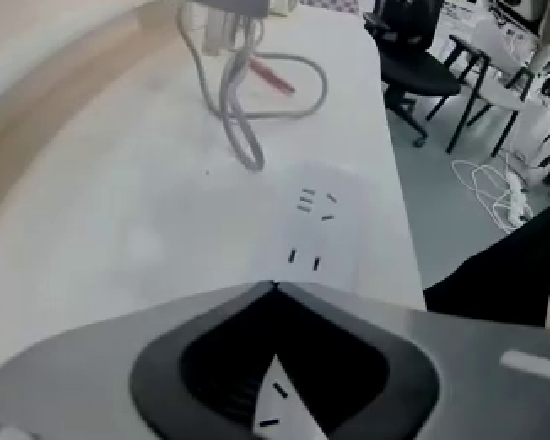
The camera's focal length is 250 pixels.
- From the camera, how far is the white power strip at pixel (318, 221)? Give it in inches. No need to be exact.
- 7 inches
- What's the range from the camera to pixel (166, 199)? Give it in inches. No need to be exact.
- 7 inches
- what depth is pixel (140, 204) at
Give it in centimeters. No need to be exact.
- 17 centimeters
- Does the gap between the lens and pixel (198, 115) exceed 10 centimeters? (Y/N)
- Y
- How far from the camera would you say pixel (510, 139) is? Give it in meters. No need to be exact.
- 1.59 meters
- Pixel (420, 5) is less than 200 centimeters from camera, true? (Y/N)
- Y
